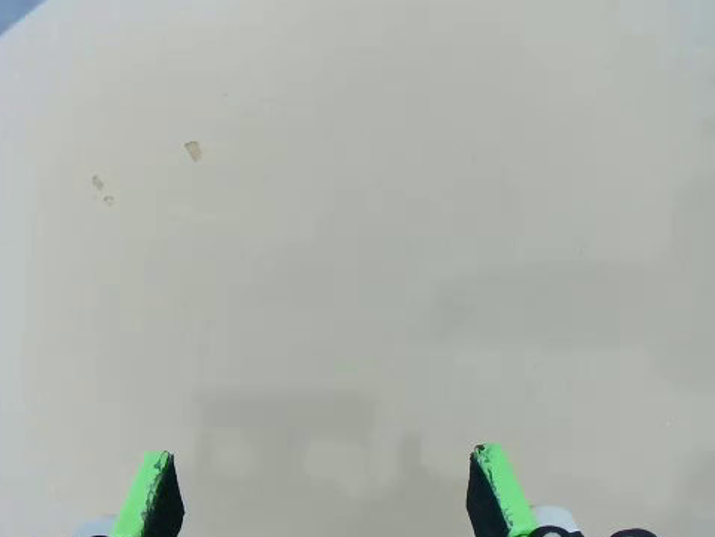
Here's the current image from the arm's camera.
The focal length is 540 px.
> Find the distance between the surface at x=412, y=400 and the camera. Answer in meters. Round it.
Looks like 0.27 m.
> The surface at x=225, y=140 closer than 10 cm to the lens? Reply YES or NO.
NO
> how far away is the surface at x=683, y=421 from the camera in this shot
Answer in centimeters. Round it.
It's roughly 26 cm from the lens.
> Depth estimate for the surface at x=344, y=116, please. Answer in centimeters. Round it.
I'd estimate 30 cm.
